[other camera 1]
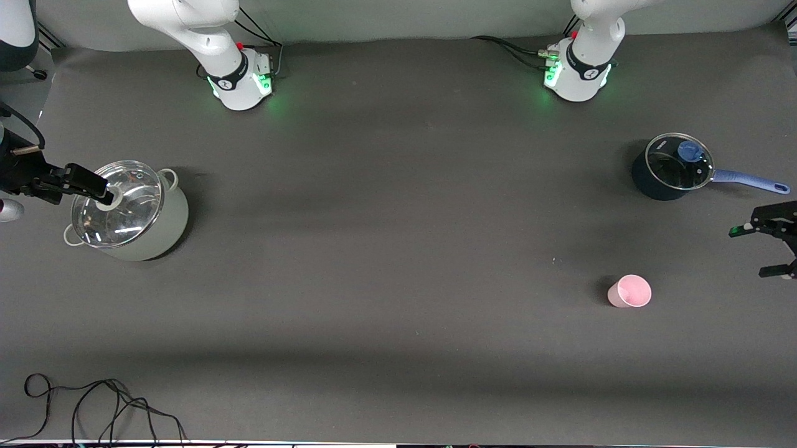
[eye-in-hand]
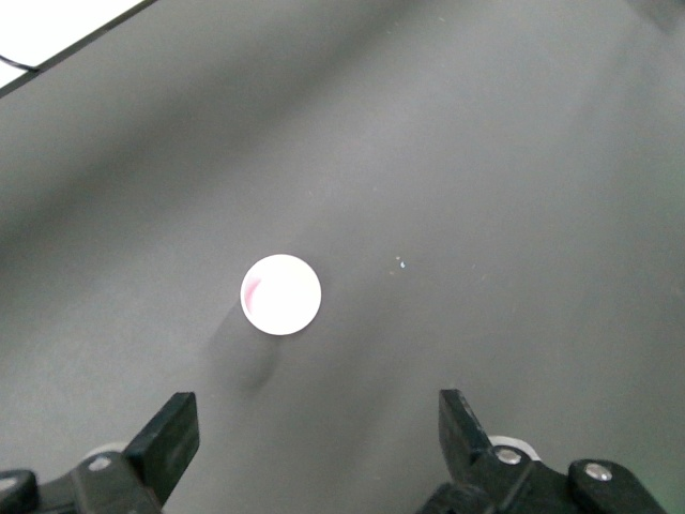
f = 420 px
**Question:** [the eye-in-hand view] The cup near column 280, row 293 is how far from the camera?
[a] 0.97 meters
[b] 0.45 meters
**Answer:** b

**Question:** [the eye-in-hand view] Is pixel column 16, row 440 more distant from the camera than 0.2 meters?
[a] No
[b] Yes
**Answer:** b

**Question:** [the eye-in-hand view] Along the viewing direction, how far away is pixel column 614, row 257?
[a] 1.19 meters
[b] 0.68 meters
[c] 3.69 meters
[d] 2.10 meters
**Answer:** b

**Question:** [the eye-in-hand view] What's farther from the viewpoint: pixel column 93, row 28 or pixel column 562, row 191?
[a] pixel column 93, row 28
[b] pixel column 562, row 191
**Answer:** b

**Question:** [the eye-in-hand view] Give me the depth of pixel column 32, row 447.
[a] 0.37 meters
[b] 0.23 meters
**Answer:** a

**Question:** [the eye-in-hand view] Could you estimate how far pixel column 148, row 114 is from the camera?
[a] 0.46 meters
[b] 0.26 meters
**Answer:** a

